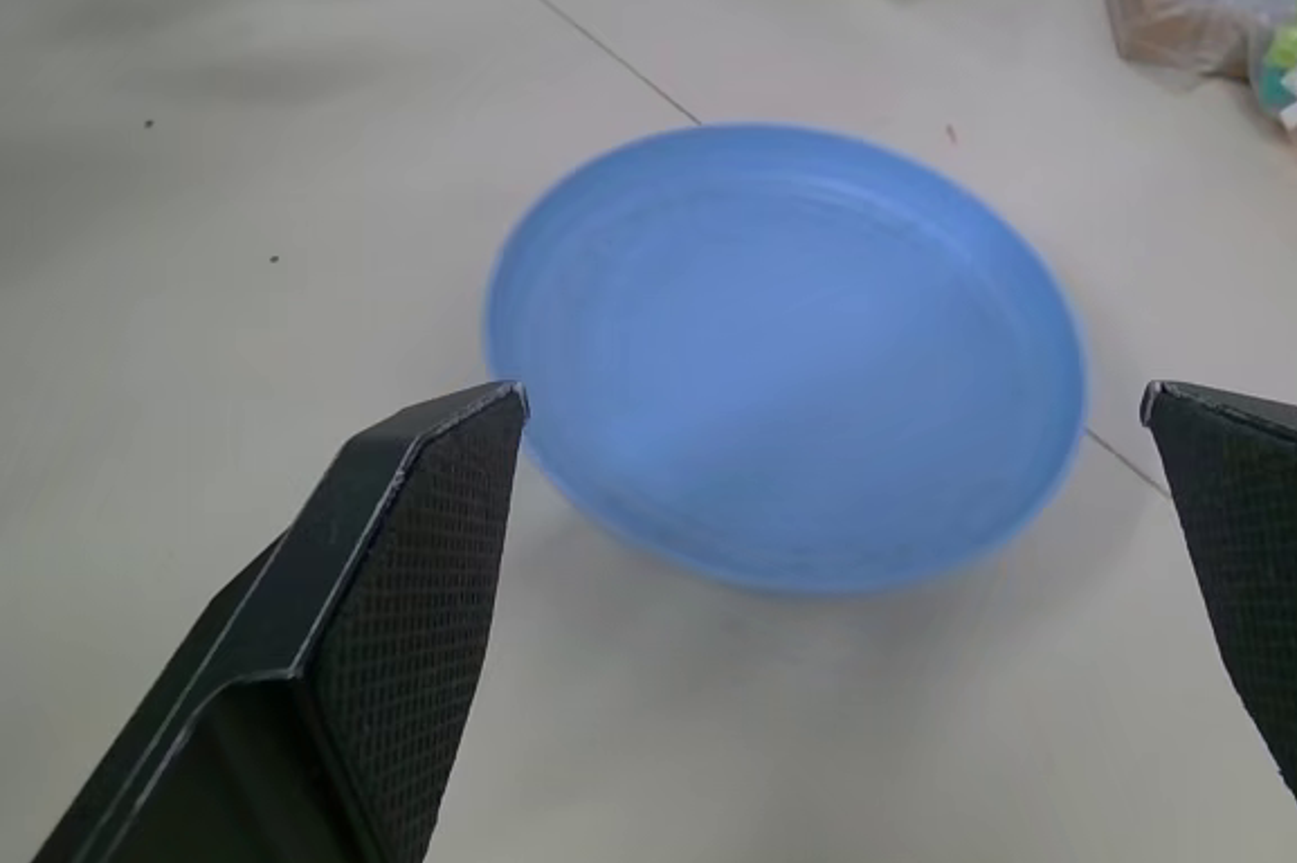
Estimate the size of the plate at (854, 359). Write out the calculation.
Real span ≈ 19.2 cm
Opposite edges: (488, 359), (1082, 359)
Apparent span = 1082 - 488 = 594 px
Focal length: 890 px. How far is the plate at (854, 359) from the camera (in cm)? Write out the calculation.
Depth = focal length * real span / apparent span = 890 * 19.2 / 594 = 28.8 cm
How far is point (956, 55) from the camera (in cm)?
45.3
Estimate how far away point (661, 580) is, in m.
0.250
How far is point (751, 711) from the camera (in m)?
0.229
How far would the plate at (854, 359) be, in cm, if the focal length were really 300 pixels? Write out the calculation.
Depth = focal length * real span / apparent span = 300 * 19.2 / 594 = 9.7 cm
